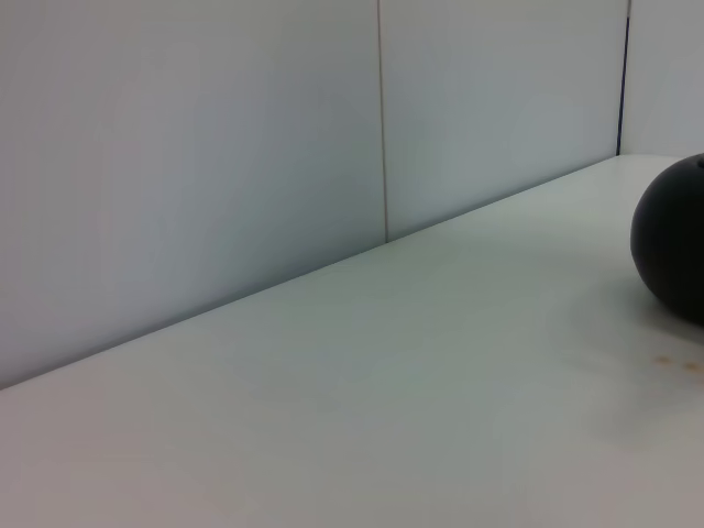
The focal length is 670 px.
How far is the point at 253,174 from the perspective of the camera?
18.47 inches

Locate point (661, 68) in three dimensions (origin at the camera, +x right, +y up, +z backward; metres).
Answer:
(0.361, 0.226, -0.772)

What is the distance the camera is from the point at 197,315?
0.46 metres

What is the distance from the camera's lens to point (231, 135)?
17.73 inches

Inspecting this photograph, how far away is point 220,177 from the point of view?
1.481 ft

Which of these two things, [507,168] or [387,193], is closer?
[387,193]

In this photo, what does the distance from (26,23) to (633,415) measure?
35.5 centimetres

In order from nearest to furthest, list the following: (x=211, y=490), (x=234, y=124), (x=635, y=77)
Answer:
(x=211, y=490) < (x=234, y=124) < (x=635, y=77)

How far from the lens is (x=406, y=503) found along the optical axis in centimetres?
25.8

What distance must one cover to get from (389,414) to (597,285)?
20.4 cm

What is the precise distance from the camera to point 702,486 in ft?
0.83

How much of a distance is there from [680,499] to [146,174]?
329 mm

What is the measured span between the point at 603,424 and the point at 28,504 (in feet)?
0.80

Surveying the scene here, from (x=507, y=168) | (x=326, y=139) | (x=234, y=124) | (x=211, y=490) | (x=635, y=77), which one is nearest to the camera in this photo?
(x=211, y=490)

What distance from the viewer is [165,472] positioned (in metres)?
0.29

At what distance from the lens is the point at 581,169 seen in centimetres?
76.7

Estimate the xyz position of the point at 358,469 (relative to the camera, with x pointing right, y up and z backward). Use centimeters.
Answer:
(0.6, -8.4, -27.9)

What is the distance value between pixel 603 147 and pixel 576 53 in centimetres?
13.7

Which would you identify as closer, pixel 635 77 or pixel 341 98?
pixel 341 98

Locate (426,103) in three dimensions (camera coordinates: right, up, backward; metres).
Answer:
(0.070, 0.139, -0.575)

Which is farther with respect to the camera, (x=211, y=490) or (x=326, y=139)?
(x=326, y=139)

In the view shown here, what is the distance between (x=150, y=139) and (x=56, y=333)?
0.13m

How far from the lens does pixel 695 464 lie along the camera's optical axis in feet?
0.87
